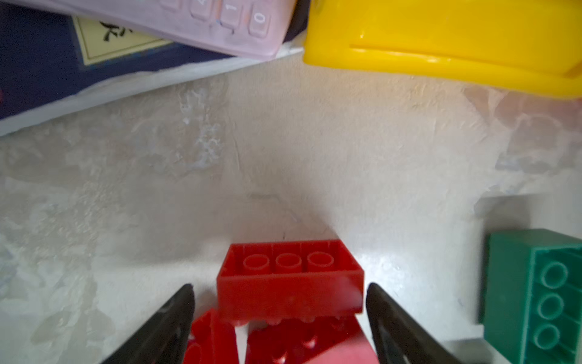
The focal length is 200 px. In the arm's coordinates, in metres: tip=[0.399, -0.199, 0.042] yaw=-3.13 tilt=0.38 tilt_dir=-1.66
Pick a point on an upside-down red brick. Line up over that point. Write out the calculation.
Upside-down red brick: pixel (289, 277)
Spot straight below the gripper: (278, 293)
Gap right in the image ≈ 0.005 m
Gap up in the image ≈ 0.011 m
Image right, in the arm's axes = (cos(yaw), sin(yaw)) = (cos(-3.13), sin(-3.13)) = (-1.000, -0.012)
Image up, in the arm's axes = (-sin(yaw), cos(yaw)) = (0.012, -1.000)
Move = gap right * image right + gap up * image up = 0.005 * (-1.000, -0.012) + 0.011 * (0.012, -1.000) = (-0.005, -0.011) m
Goal = tip + move = (0.399, -0.199) + (-0.005, -0.011) = (0.394, -0.210) m
Length of the move = sqrt((-0.005)^2 + (-0.011)^2) = 0.012 m
Lined up before the move (within 0.02 m)? 0.012 < 0.02, so yes
